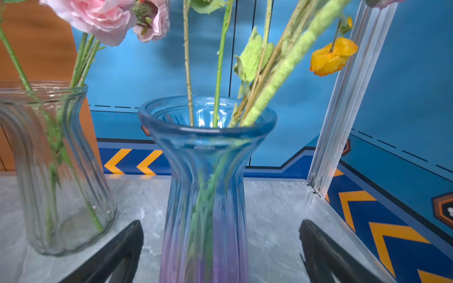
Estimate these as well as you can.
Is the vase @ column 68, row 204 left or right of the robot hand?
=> left
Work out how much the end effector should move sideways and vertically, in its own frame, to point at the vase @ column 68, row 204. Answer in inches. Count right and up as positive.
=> -8.4, -3.5
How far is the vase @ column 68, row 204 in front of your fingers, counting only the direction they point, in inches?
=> 3.7
